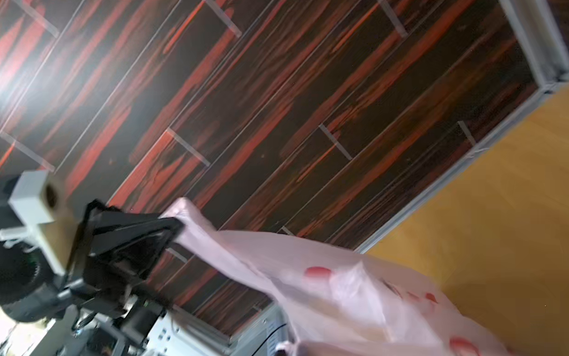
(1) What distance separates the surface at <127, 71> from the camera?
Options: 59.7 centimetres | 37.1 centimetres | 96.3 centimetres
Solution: 59.7 centimetres
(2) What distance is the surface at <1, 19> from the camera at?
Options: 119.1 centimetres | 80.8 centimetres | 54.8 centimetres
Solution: 54.8 centimetres
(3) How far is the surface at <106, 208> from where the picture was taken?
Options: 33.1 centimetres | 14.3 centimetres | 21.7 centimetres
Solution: 33.1 centimetres
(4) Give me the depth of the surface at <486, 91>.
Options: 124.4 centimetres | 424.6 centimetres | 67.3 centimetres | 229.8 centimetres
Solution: 67.3 centimetres
